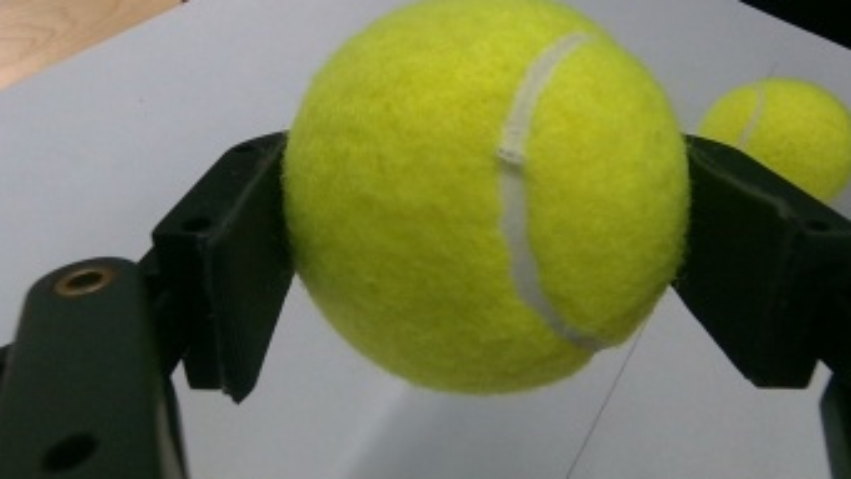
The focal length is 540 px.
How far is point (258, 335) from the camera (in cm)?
8.8
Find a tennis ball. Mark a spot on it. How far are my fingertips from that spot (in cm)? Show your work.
Where the fingertips would meet: pixel (465, 193), depth ≈ 10.8 cm
Tennis ball: pixel (487, 160), depth ≈ 7.4 cm
Ahead = object depth − fingertip depth = 7.4 − 10.8 = -3.4 cm
Right of the fingertips ≈ 0.2 cm
Down from the fingertips ≈ -0.3 cm
Total distance = √(ahead² + right² + down²) = √((-3.4)² + 0.2² + (-0.3)²) = 3.4 cm
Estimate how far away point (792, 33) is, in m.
0.39
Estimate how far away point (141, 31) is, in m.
0.29
